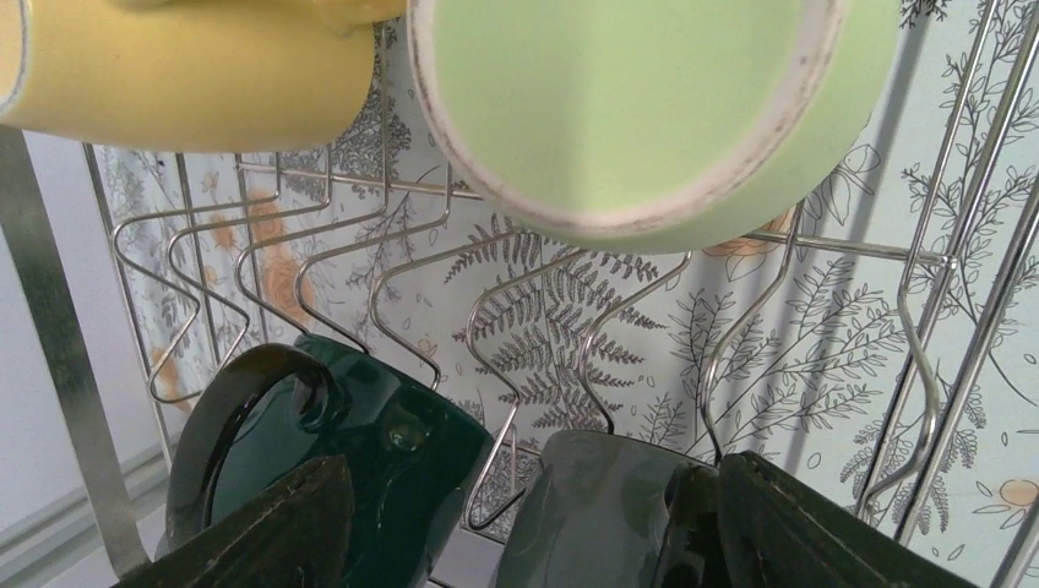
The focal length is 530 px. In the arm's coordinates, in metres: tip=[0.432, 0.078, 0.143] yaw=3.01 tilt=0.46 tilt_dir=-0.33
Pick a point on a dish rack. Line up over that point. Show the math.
Dish rack: at (77, 392)
Going straight down, the gripper lands at: (677, 275)
Gap right in the picture ≈ -0.211 m
Gap up in the picture ≈ -0.041 m
Picture right, in the arm's axes = (cos(yaw), sin(yaw)) = (cos(3.01), sin(3.01)) = (-0.991, 0.131)
Picture up, in the arm's axes = (-sin(yaw), cos(yaw)) = (-0.131, -0.991)
Move = gap right × picture right + gap up × picture up = -0.211 × (-0.991, 0.131) + (-0.041) × (-0.131, -0.991) = (0.214, 0.013) m
Target = tip + move = (0.432, 0.078) + (0.214, 0.013) = (0.646, 0.091) m
Length of the move = √(0.214² + 0.013²) = 0.214 m
Lined up already (within 0.02 m)? 0.214 ≥ 0.02, so no
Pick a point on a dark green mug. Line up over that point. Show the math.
Dark green mug: at (413, 446)
Going straight down, the gripper lands at: (677, 275)
Gap right in the picture ≈ -0.062 m
Gap up in the picture ≈ -0.037 m
Picture right, in the arm's axes = (cos(yaw), sin(yaw)) = (cos(3.01), sin(3.01)) = (-0.991, 0.131)
Picture up, in the arm's axes = (-sin(yaw), cos(yaw)) = (-0.131, -0.991)
Move = gap right × picture right + gap up × picture up = -0.062 × (-0.991, 0.131) + (-0.037) × (-0.131, -0.991) = (0.066, 0.029) m
Target = tip + move = (0.432, 0.078) + (0.066, 0.029) = (0.498, 0.107) m
Length of the move = √(0.066² + 0.029²) = 0.072 m
Lined up already (within 0.02 m)? 0.072 ≥ 0.02, so no
